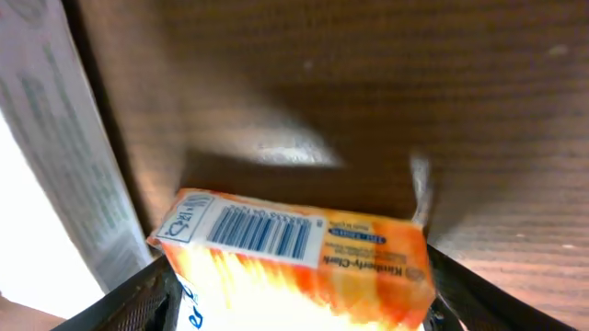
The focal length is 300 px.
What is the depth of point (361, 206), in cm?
8.9
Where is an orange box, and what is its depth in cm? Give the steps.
Position in the image: (304, 267)
Edge pixels: (162, 249), (435, 288)
Span in the image = √((435 - 162)² + (288 - 249)²) = 276 px
Real span ≈ 6.5 cm
Distance = focal length × real span / span in the image = 300 × 6.5 / 276 = 7.1 cm
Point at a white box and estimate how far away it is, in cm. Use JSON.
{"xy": [37, 138], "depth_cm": 6.2}
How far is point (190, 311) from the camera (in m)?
0.088
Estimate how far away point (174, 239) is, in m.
0.072
